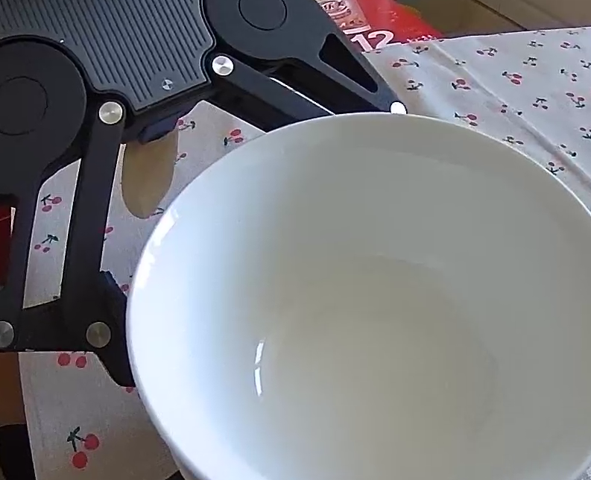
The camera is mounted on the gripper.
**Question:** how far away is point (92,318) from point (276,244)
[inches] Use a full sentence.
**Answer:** distance from point (276,244) to point (92,318) is roughly 2.2 inches

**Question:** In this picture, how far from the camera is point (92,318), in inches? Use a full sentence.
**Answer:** The depth of point (92,318) is 5.7 inches.

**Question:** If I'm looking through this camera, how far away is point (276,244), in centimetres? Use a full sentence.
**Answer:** Point (276,244) has a depth from the camera of 13.8 centimetres.

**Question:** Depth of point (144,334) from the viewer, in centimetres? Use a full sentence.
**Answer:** The estimated depth of point (144,334) from the camera is 10.3 centimetres.

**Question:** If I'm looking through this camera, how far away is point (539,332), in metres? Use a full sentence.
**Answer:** From the viewpoint of this photo, point (539,332) is 0.115 metres away.

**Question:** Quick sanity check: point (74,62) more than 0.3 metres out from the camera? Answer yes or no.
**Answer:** No

